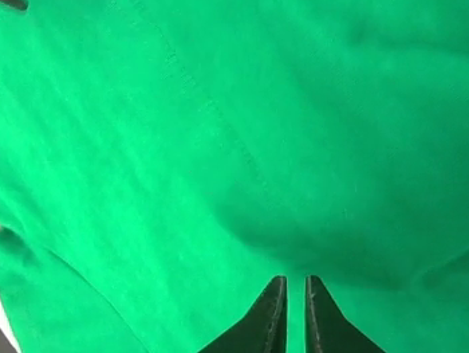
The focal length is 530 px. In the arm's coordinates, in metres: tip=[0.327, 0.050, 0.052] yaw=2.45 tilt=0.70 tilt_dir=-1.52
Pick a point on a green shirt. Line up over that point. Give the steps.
Green shirt: at (442, 102)
Going straight down, the gripper lands at: (347, 242)
Gap right in the picture: about 0.029 m
Gap up in the picture: about 0.049 m
Picture right, in the arm's axes = (cos(yaw), sin(yaw)) = (cos(2.45), sin(2.45)) = (-0.770, 0.638)
Picture up, in the arm's axes = (-sin(yaw), cos(yaw)) = (-0.638, -0.770)
Move = gap right * picture right + gap up * picture up = 0.029 * (-0.770, 0.638) + 0.049 * (-0.638, -0.770) = (-0.054, -0.019) m
Goal = tip + move = (0.327, 0.050) + (-0.054, -0.019) = (0.273, 0.031) m
Length of the move = sqrt((-0.054)^2 + (-0.019)^2) = 0.057 m
Lined up already (within 0.02 m)? 0.057 >= 0.02, so no
